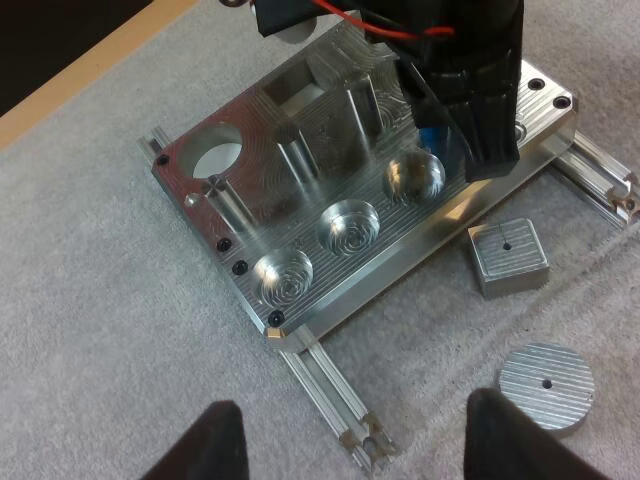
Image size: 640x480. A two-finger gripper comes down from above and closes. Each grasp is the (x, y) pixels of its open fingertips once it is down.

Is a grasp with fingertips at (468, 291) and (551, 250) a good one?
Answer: Yes

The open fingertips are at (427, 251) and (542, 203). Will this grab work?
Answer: No

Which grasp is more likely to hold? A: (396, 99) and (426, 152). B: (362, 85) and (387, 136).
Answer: B

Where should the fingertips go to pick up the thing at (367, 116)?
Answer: [[341, 107], [392, 121]]

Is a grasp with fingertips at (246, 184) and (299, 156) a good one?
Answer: No

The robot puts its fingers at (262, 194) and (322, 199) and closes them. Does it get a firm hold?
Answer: No

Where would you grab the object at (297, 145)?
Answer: [[274, 176], [327, 149]]

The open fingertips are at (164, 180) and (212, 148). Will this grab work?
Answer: No

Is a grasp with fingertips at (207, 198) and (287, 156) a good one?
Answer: No

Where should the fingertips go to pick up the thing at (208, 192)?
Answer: [[208, 227], [256, 191]]

